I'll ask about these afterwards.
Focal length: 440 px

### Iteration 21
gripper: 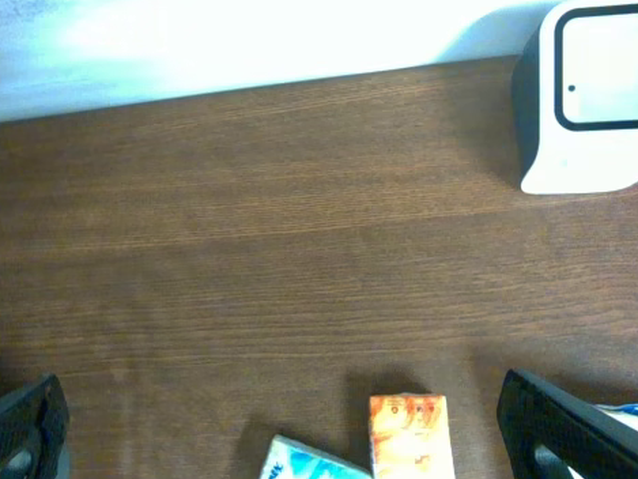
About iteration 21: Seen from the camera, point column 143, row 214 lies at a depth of 39.4 centimetres.

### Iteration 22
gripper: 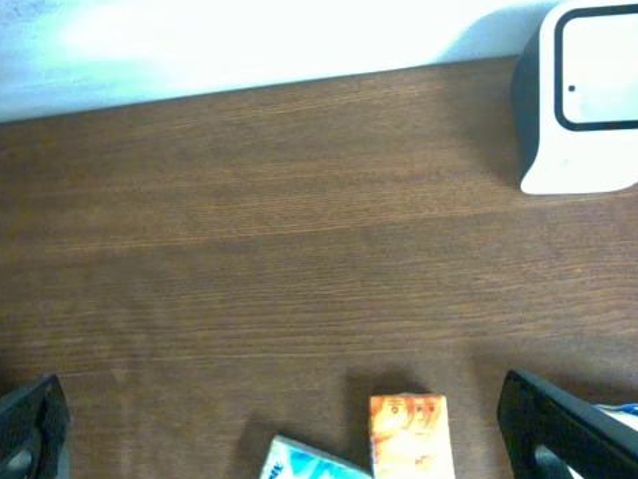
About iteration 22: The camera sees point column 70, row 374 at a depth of 35.6 centimetres.
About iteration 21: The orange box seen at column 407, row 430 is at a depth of 30.9 centimetres.
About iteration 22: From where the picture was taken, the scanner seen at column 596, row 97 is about 32.8 centimetres away.
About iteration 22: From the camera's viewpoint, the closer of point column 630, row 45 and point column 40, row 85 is point column 630, row 45.
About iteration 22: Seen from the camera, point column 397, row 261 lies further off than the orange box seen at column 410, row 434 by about 6.5 centimetres.
